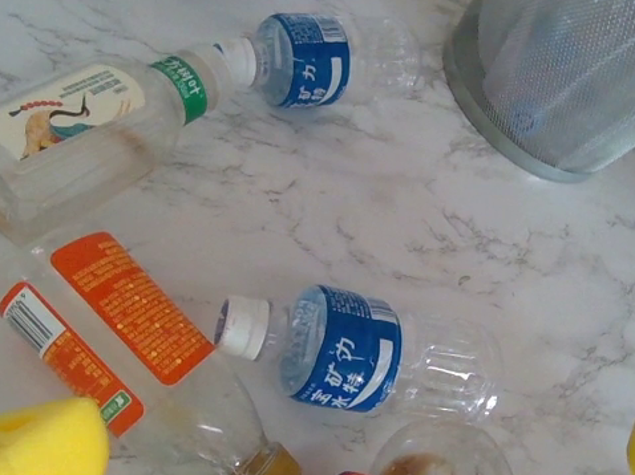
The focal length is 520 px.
Operator: Give me the depth of the orange label located at (96, 266).
Robot: It's roughly 223 millimetres from the lens.
Operator: What is the true length of the orange label located at (96, 266), not its size in pixels?
Robot: Roughly 75 millimetres at its longest.
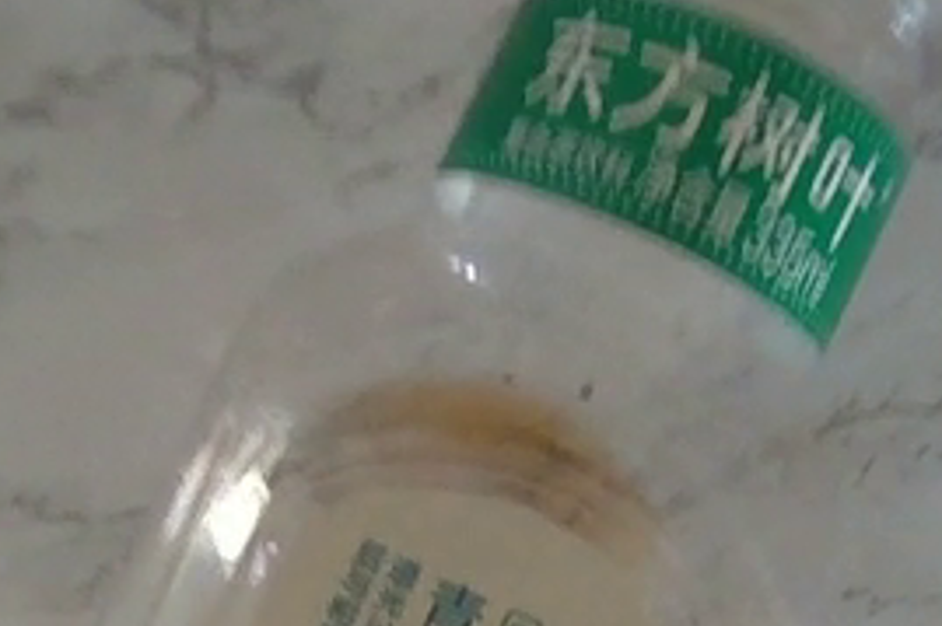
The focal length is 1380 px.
Operator: Give me the depth of the label located at (639, 106).
Robot: It's roughly 110 millimetres from the lens.
Operator: What is the true length of the label located at (639, 106), not its size in pixels?
Robot: Roughly 36 millimetres at its longest.
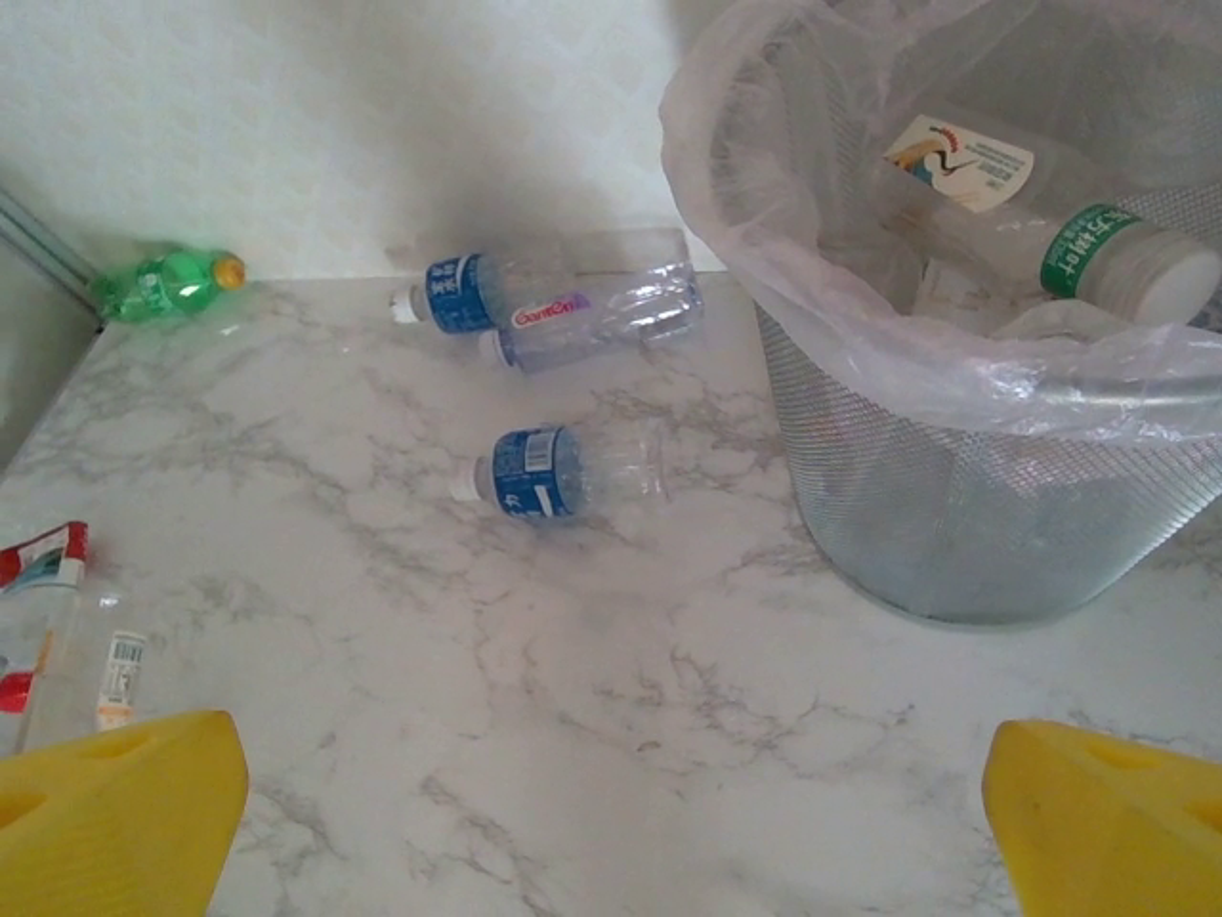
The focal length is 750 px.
Operator: Give me the depth of the blue-labelled bottle located at (575, 469).
Robot: It's roughly 538 millimetres from the lens.
Operator: What is the true length of the blue-labelled bottle located at (575, 469), not its size in pixels?
Robot: Roughly 154 millimetres at its longest.
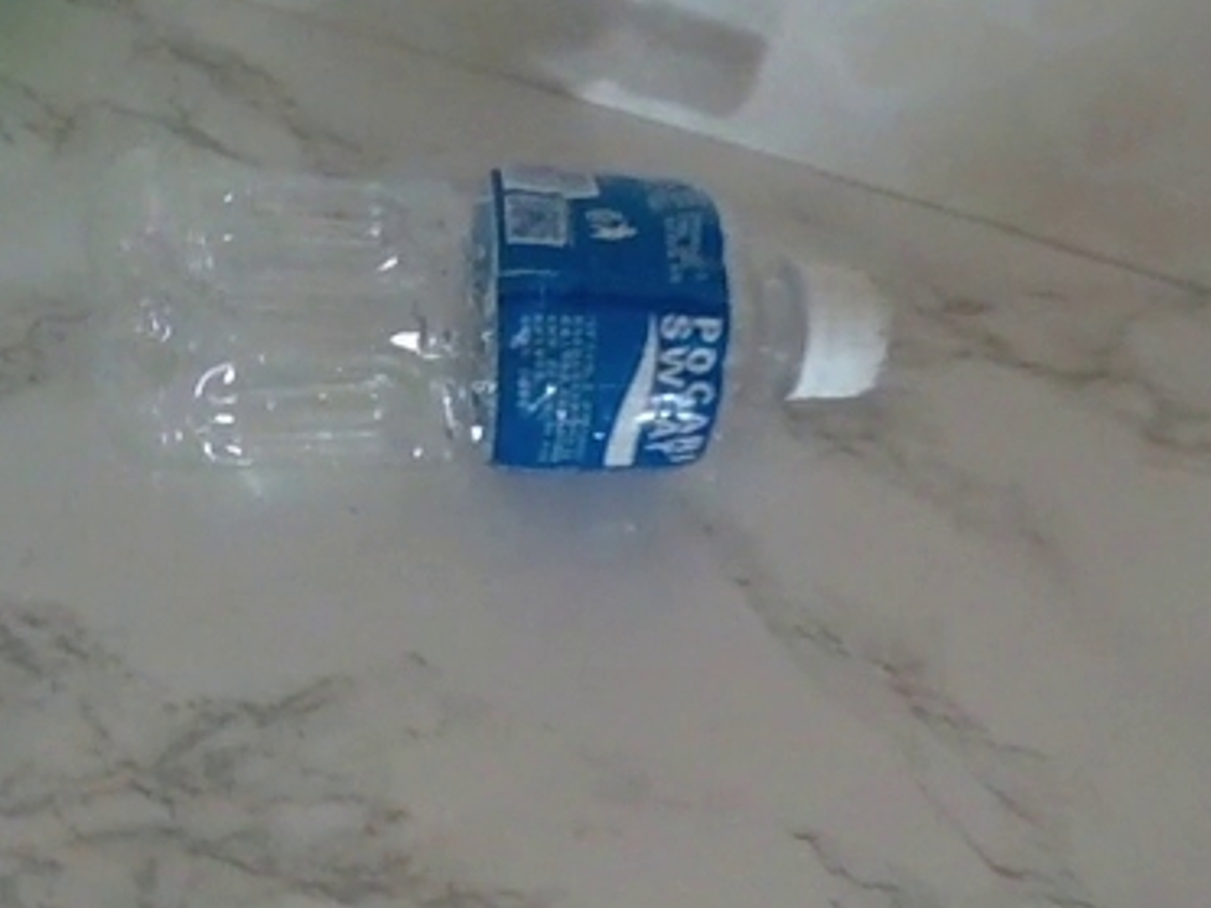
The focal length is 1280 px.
Operator: Give me the depth of the white-capped bottle located at (528, 320).
Robot: It's roughly 249 millimetres from the lens.
Operator: What is the true length of the white-capped bottle located at (528, 320), not its size in pixels?
Robot: Roughly 179 millimetres at its longest.
